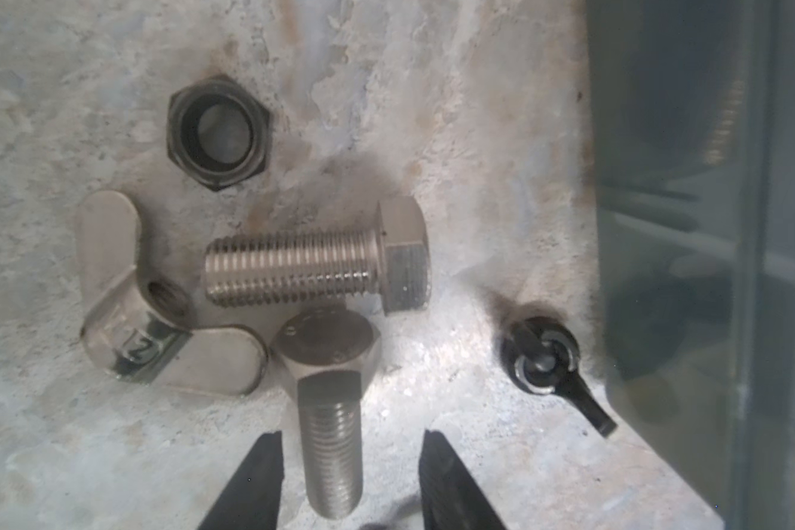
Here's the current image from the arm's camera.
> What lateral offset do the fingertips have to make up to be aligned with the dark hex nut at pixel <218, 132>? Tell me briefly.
30 mm left, approximately.
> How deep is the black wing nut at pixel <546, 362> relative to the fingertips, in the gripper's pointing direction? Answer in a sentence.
It's 21 mm.
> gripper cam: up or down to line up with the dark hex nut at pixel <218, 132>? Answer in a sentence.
Camera frame says up.
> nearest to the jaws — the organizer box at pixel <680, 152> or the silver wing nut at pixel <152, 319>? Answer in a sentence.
The silver wing nut is nearer.
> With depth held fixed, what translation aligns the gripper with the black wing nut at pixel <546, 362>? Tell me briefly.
Approximately 55 mm right and 5 mm up.
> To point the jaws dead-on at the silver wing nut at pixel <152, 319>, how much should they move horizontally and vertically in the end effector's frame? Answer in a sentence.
It's 41 mm left and 32 mm up.
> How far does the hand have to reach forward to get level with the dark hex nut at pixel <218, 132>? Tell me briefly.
About 29 mm.
